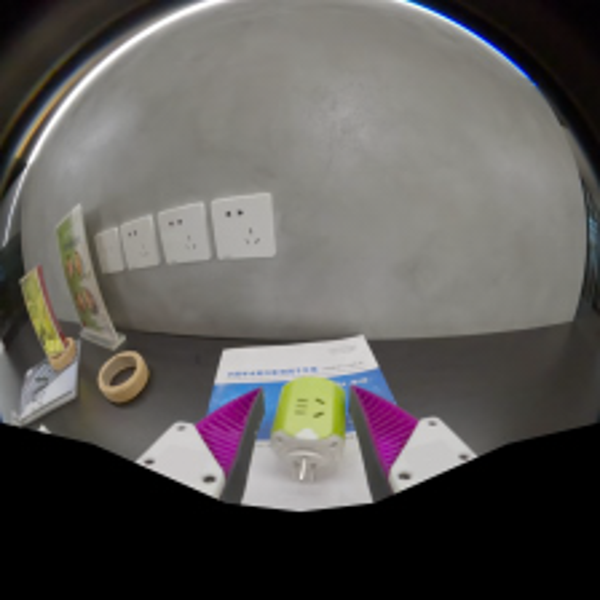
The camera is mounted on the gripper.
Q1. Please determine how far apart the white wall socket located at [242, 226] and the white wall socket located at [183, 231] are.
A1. 0.099 meters

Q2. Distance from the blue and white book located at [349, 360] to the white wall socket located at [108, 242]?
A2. 0.488 meters

